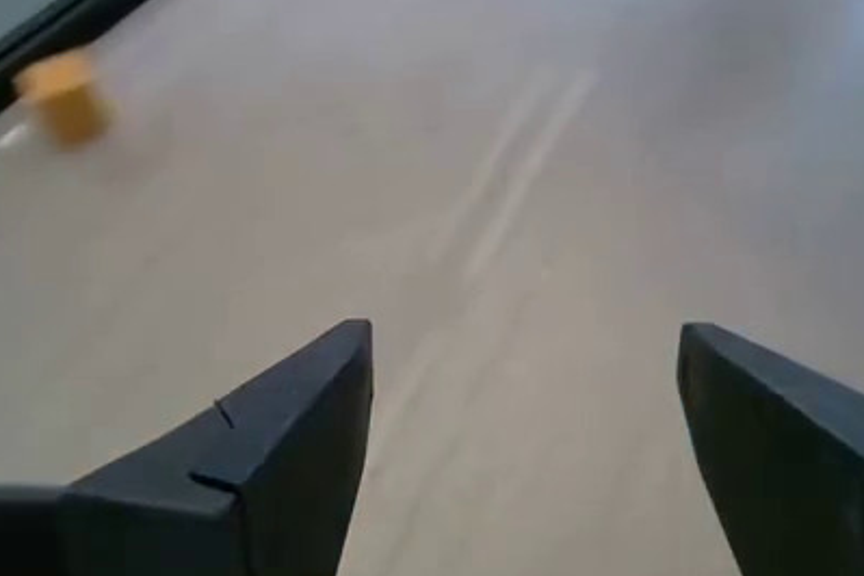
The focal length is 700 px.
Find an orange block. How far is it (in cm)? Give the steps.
Location: (66, 96)
Edges: (48, 57), (76, 146)
Size in pixels = sqrt((76 - 48)^2 + (146 - 57)^2) = 93 px
True size: about 4.7 cm
Distance from the camera = focal length * true size / size in pixels = 700 * 4.7 / 93 = 35.4 cm
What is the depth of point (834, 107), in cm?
39.7
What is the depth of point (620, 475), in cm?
27.1
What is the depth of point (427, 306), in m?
0.317
